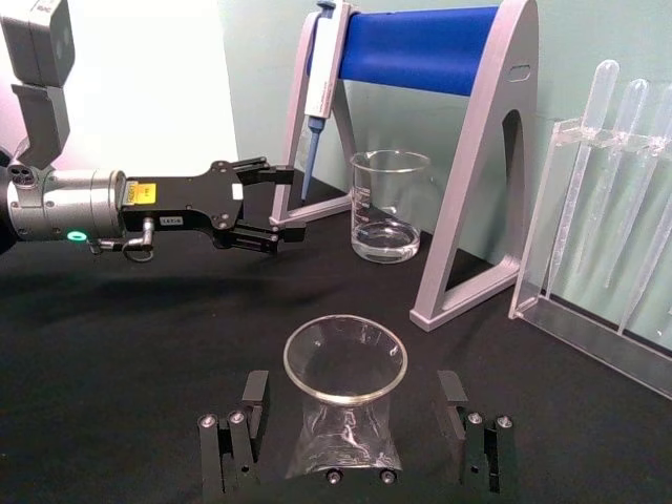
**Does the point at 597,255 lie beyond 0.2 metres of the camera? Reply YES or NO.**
YES

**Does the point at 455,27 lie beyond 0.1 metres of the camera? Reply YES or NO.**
YES

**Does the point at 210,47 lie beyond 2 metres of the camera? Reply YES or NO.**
NO

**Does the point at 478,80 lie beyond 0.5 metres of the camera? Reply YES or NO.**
NO

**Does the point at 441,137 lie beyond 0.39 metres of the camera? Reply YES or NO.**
YES

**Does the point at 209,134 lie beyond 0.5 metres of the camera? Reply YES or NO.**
YES

